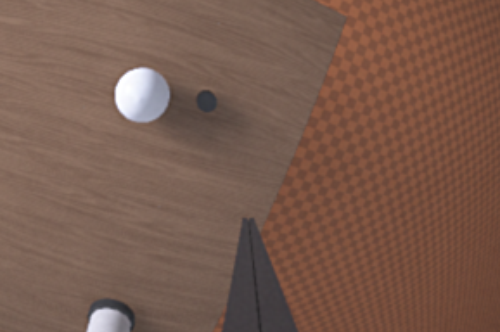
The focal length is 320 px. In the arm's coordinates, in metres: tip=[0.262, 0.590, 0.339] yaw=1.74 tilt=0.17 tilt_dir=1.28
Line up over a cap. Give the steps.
Cap: pixel (206, 101)
Where the gripper would land: (206, 109)
Error right in the image ≈ -0.002 m
Error up in the image ≈ 0.017 m
Image right, in the arm's axes = (cos(yaw), sin(yaw)) = (cos(1.74), sin(1.74)) = (-0.168, 0.986)
Image up, in the arm's axes = (-sin(yaw), cos(yaw)) = (-0.986, -0.168)
Move = error right × image right + error up × image up = -0.002 × (-0.168, 0.986) + 0.017 × (-0.986, -0.168) = (-0.016, -0.005) m
Target = tip + move = (0.262, 0.590) + (-0.016, -0.005) = (0.246, 0.585) m
Distance to move = √((-0.016)² + (-0.005)²) = 0.017 m
Already lined up (within 0.02 m)? 0.017 < 0.02, so yes
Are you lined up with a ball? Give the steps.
Ball: pixel (142, 95)
Where the gripper would land: (206, 109)
Error right in the image ≈ -0.077 m
Error up in the image ≈ 0.029 m
Image right, in the arm's axes = (cos(yaw), sin(yaw)) = (cos(1.74), sin(1.74)) = (-0.168, 0.986)
Image up, in the arm's axes = (-sin(yaw), cos(yaw)) = (-0.986, -0.168)
Move = error right × image right + error up × image up = -0.077 × (-0.168, 0.986) + 0.029 × (-0.986, -0.168) = (-0.016, -0.081) m
Target = tip + move = (0.262, 0.590) + (-0.016, -0.081) = (0.246, 0.509) m
Distance to move = √((-0.016)² + (-0.081)²) = 0.083 m
Lined up (within 0.02 m)? 0.083 ≥ 0.02, so no
